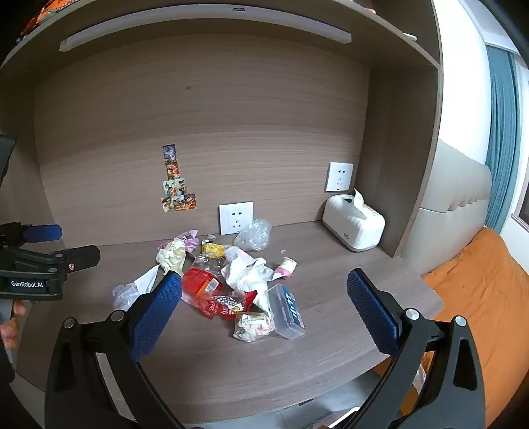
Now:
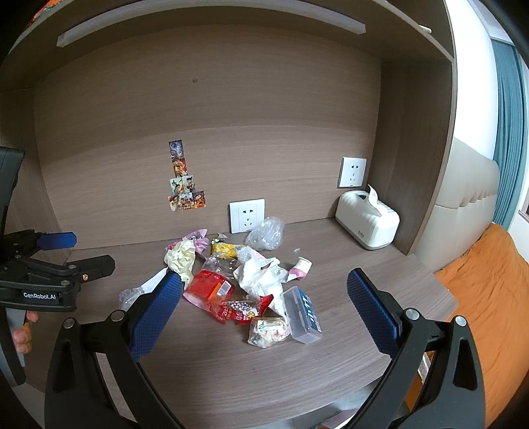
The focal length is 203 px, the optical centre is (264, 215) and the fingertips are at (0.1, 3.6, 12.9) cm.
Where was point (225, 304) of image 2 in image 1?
[212, 299]
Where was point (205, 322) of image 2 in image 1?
[193, 317]
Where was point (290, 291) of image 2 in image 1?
[274, 288]
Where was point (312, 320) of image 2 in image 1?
[294, 316]
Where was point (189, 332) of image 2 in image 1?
[178, 325]
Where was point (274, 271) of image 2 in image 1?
[260, 270]
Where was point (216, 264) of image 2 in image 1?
[205, 262]
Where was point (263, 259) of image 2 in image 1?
[250, 259]
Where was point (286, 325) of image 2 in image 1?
[269, 320]
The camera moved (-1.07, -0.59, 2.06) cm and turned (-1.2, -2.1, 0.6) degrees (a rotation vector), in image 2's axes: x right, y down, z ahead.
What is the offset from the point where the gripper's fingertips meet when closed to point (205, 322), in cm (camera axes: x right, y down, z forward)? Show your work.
Same point in image 1: (193, 317)
Lens distortion: large, but it has little effect on this depth
Without the rotation = (193, 317) rotated by (1.2, 2.1, -0.6) degrees = (203, 311)
Shift in y = 311 - 322 = -11 px
Pixels from centre = 311 - 215 = 96 px
Depth = (focal length * move down - pixels from centre * move ahead) / shift = (203 * (-0.59) - 96 * 2.06) / (-11) = (-119.77 - 197.76) / (-11) = -317.53 / (-11) = 28.9 cm
Right of the camera: about -9.7 cm
Down from the camera: about 17.6 cm
From the fingertips = (right, down, depth) - fingertips = (-9.7, 17.6, 28.9) - (0.1, 3.6, 12.9) = (-9.8, 14.0, 16.0) cm
If I closed now, would that point be between the fingertips? no
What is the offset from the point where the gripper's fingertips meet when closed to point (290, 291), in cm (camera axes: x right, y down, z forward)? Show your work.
Same point in image 1: (274, 288)
Lens distortion: small
Without the rotation = (274, 288) rotated by (1.2, 2.1, -0.6) degrees = (282, 283)
Shift in x = 282 - 290 = -8 px, too small to triangulate
Depth: about 29.7 cm
Right of the camera: about 4.0 cm
Down from the camera: about 11.7 cm
From the fingertips = (right, down, depth) - fingertips = (4.0, 11.7, 29.7) - (0.1, 3.6, 12.9) = (3.9, 8.1, 16.8) cm
If I closed now, would that point be between the fingertips? no
